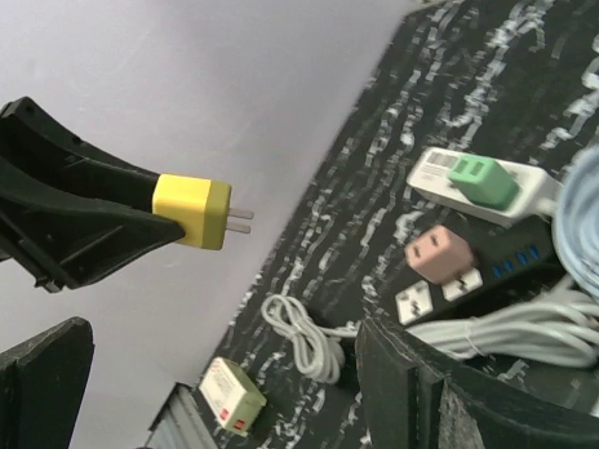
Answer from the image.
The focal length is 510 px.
Which way is the yellow plug near (x=196, y=203) from the gripper, left or right? Left.
How far is the white power strip near (x=536, y=199) beyond where the jaws currently end, along the gripper axis? 0.225 metres.
Sideways distance, fingertips to the white power strip near (x=536, y=199)? 0.249 metres to the right.
